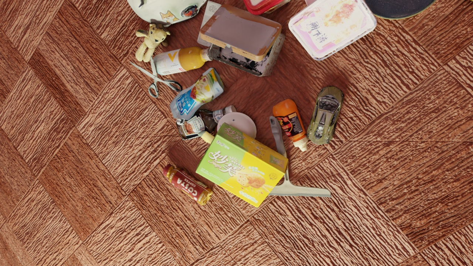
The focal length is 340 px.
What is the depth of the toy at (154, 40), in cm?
104.0
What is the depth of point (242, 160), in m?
0.900
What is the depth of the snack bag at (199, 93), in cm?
102.3
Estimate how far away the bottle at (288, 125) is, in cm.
92.6
